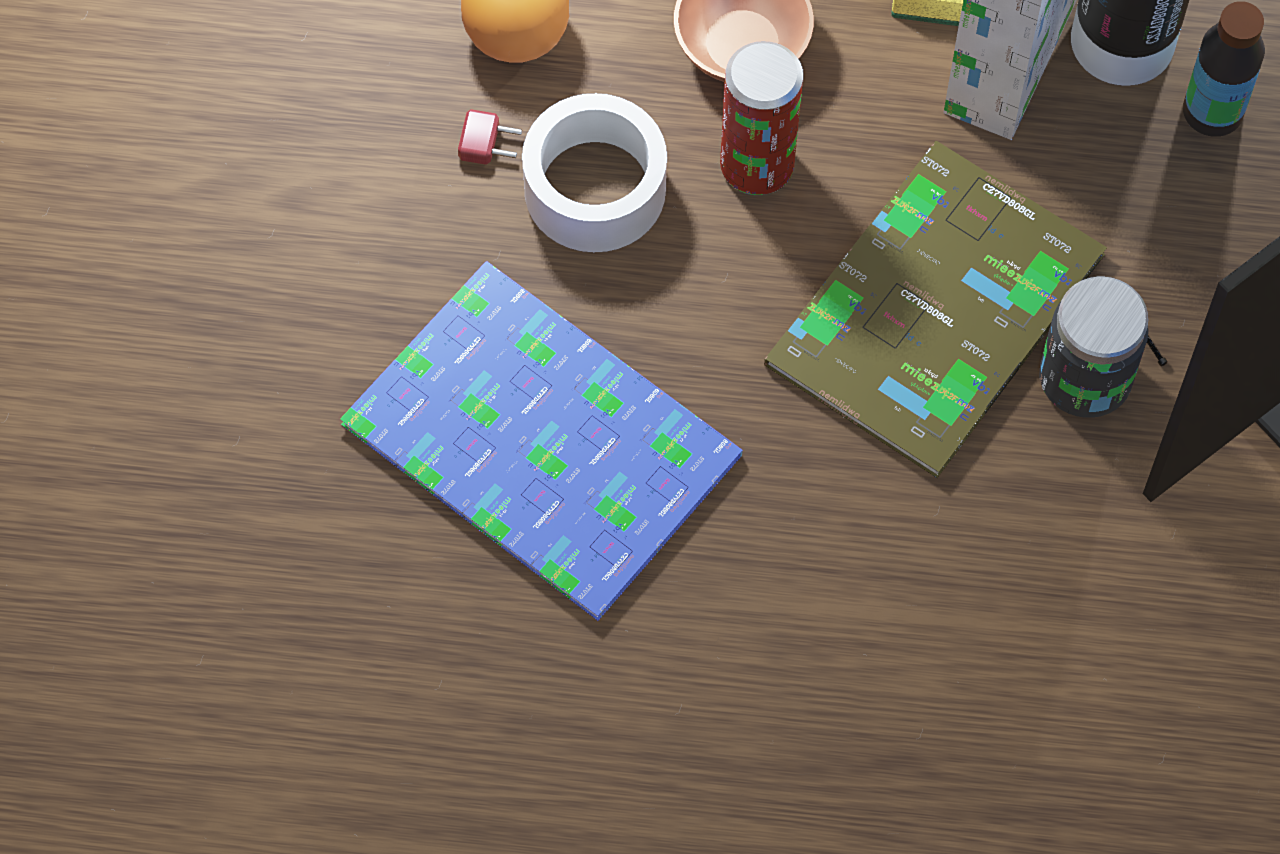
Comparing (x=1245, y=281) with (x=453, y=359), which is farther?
(x=453, y=359)

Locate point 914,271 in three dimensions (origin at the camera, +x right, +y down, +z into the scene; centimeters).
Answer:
(19.3, -10.9, 243.6)

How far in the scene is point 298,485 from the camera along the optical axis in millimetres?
2380

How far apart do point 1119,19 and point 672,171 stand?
0.33 m

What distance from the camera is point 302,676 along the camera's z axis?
2324 mm

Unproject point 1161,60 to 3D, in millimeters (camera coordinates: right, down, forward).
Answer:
(374, -263, 2493)

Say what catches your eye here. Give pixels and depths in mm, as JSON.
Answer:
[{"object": "jar", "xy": [1094, 347], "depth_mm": 2314}, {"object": "book", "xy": [934, 308], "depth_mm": 2424}]

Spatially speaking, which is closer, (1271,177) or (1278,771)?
(1278,771)

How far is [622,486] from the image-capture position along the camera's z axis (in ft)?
7.78

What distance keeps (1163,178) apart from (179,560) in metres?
0.75

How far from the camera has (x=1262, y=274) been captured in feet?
6.53

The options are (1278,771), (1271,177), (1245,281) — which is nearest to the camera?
(1245,281)

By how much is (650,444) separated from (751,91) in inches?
9.87

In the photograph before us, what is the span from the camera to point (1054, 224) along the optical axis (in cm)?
245.1

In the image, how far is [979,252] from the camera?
2.44 meters

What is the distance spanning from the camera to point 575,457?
2.38 m

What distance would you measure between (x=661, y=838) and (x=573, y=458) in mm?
274

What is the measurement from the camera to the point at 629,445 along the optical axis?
7.816 ft
